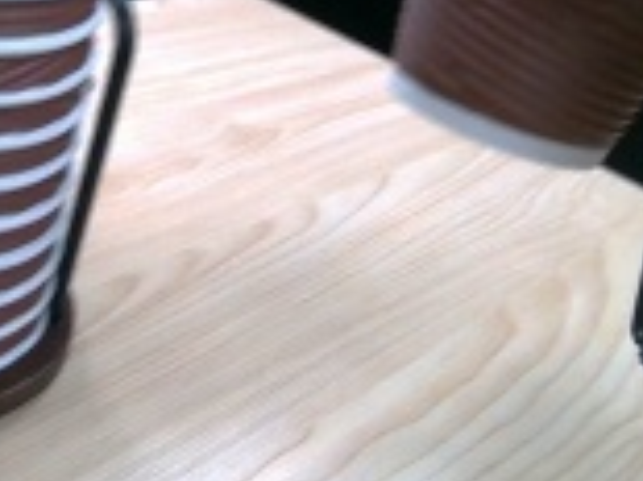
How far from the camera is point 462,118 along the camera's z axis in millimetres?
247

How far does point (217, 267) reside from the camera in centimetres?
38.5

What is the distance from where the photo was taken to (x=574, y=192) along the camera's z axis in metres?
0.547

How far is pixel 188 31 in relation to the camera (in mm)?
607

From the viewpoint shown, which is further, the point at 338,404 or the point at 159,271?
the point at 159,271

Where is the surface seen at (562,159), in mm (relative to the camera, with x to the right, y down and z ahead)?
(60, -22, 250)

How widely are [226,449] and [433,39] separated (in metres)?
0.147

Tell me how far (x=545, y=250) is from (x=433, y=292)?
0.089m

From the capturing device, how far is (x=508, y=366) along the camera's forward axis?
38.7 cm

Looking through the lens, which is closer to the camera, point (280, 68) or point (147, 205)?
point (147, 205)

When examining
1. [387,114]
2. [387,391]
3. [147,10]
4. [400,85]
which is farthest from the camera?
[147,10]

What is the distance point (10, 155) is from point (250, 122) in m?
0.284

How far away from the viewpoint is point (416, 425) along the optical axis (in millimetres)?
341

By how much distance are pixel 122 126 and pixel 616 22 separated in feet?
0.966

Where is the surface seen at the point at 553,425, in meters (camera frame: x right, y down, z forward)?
(0.082, 0.067, 0.364)

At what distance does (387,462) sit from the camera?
321 millimetres

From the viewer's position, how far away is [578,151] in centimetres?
24.9

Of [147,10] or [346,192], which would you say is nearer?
[346,192]

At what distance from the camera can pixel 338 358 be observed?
1.176ft

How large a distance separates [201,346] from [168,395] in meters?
0.032

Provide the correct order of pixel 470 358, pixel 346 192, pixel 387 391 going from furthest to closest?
pixel 346 192, pixel 470 358, pixel 387 391

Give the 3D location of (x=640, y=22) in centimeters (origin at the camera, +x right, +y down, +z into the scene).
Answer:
(7.3, -5.2, 22.8)

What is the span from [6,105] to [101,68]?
0.999 feet
